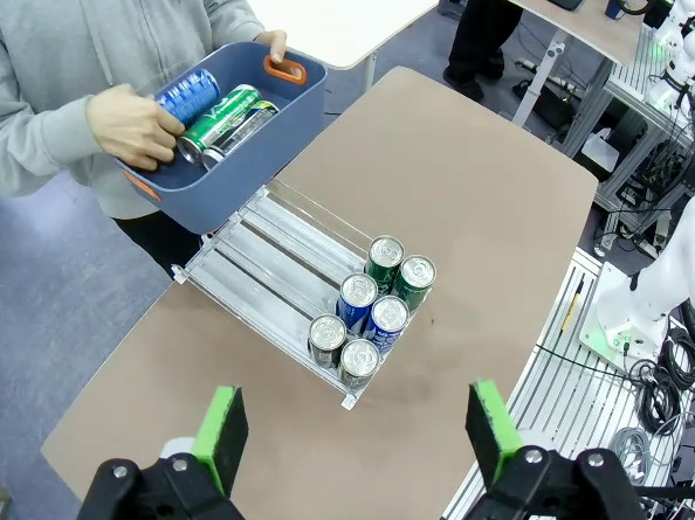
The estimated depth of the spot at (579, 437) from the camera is 75 cm.
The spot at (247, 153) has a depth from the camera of 50 cm.
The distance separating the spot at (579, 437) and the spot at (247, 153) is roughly 84 cm.
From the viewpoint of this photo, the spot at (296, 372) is 66 cm away.
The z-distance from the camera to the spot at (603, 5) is 148 cm.
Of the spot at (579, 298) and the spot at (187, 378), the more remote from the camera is the spot at (579, 298).
